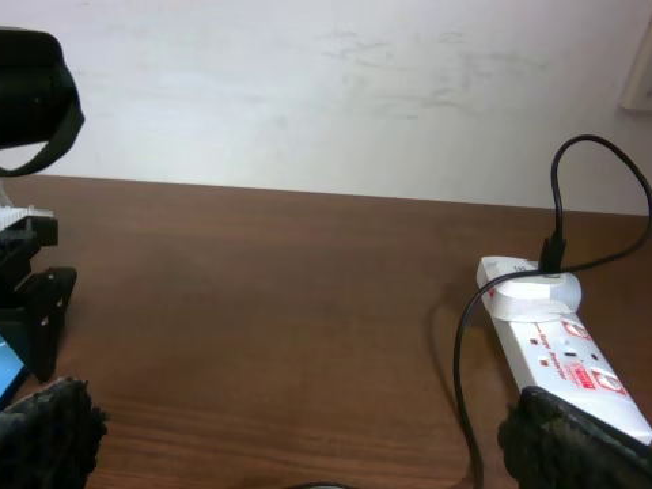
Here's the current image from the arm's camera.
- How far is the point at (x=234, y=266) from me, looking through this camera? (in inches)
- It's 17.7 in away.
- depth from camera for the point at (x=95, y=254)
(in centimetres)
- 45.4 cm from the camera.
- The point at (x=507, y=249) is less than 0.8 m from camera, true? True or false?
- True
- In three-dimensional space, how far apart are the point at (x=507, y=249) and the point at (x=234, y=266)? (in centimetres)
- Roughly 31.0 cm in a straight line.
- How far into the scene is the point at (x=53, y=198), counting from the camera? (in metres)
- Depth: 0.567 m.
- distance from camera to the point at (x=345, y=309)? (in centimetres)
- Roughly 40.2 cm.
